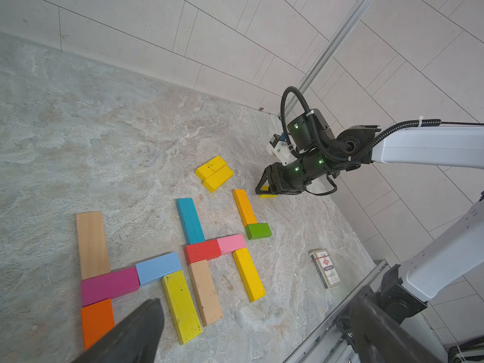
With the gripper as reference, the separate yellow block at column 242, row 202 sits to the left.
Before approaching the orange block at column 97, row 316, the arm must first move 18.5 centimeters to the left and 14.0 centimeters down.
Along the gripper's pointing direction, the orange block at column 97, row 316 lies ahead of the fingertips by 8.5 centimeters.
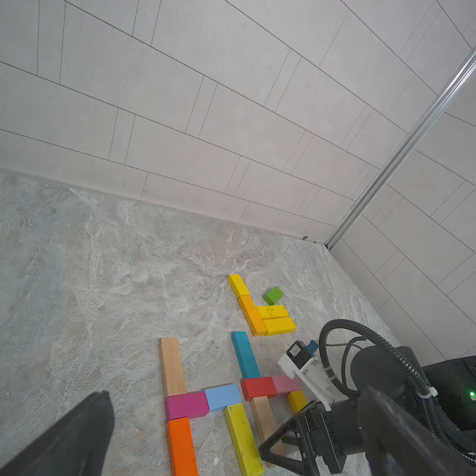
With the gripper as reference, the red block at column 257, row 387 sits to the right.
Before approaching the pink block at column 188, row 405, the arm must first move 6.8 centimeters to the left and 26.3 centimeters down.
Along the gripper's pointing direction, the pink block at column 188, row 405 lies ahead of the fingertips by 17.9 centimeters.
